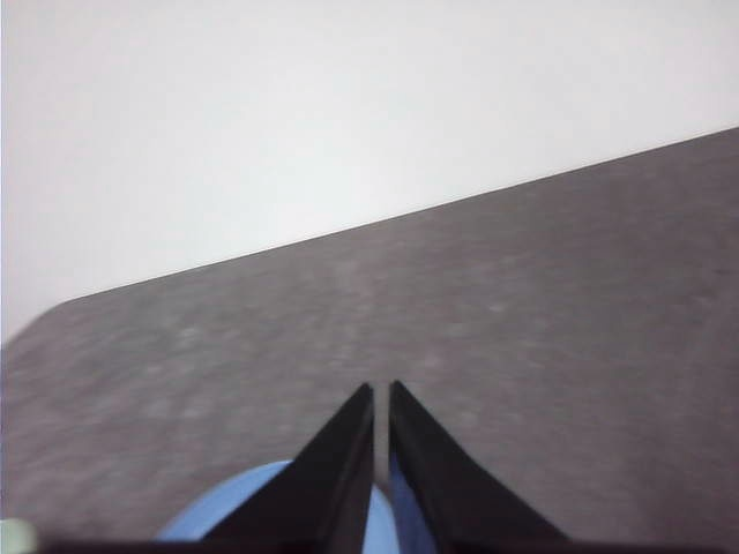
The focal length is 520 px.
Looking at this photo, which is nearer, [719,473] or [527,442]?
[719,473]

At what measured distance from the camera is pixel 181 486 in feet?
1.466

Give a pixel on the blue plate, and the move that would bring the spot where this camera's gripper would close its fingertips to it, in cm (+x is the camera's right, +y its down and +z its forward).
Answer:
[222, 495], offset (-11.9, 13.7, 27.2)

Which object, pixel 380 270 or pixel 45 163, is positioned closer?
pixel 380 270

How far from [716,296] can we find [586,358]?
0.119m

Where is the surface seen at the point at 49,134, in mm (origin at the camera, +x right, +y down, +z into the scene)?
(-493, -211, 782)

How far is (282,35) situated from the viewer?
0.661m

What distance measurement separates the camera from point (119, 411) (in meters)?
0.584

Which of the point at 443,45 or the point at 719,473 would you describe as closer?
the point at 719,473

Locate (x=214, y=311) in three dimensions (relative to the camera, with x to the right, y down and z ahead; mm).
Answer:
(-228, 50, 722)

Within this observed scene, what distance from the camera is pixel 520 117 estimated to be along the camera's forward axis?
2.222 feet

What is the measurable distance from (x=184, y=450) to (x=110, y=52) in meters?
0.542

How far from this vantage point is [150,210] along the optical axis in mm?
840

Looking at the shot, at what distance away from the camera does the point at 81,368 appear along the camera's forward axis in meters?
0.707

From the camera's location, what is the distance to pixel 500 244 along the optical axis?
60.9 centimetres

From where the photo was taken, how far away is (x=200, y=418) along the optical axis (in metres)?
0.521

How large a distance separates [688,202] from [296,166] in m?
0.501

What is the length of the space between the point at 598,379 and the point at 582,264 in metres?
0.160
